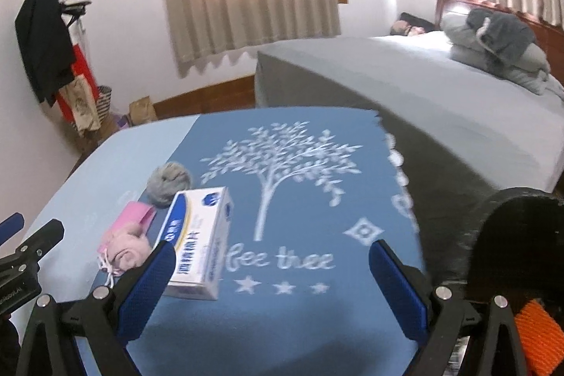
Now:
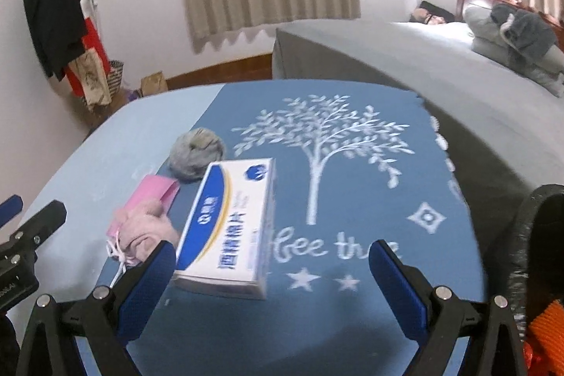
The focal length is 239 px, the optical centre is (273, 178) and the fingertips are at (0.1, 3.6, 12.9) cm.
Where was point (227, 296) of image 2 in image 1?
[186, 296]
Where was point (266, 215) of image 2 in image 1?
[215, 234]
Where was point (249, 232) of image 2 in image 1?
[200, 246]
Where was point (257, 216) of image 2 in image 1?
[207, 234]
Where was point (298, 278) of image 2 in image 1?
[243, 284]
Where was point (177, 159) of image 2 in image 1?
[152, 189]
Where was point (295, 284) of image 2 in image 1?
[241, 288]
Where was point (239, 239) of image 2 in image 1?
[193, 252]
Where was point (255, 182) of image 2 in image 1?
[209, 207]
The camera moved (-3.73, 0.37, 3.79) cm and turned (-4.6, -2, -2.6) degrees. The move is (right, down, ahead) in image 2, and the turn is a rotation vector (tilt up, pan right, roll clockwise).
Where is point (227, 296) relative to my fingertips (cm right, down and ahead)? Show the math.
In image 1: (186, 296)
Lens distortion: too large to triangulate
Estimated depth ≈ 13.6 cm
Right of the camera ≈ -2.9 cm
Down from the camera ≈ 7.4 cm
Offset = (right, down, depth) − fingertips = (-2.9, 7.4, 13.6) − (0.1, 3.6, 12.9) = (-3.0, 3.8, 0.7) cm
Between the fingers? no
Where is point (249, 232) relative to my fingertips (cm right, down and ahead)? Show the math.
In image 1: (200, 246)
Lens distortion: too large to triangulate
Estimated depth ≈ 14.0 cm
Right of the camera = (x − centre x) × depth ÷ focal length = (249 − 273) × 14.0 ÷ 239 = -1.4 cm
Down from the camera = (y − centre y) × depth ÷ focal length = (232 − 178) × 14.0 ÷ 239 = 3.2 cm
Offset = (right, down, depth) − fingertips = (-1.4, 3.2, 14.0) − (0.1, 3.6, 12.9) = (-1.5, -0.4, 1.1) cm
Between the fingers? maybe
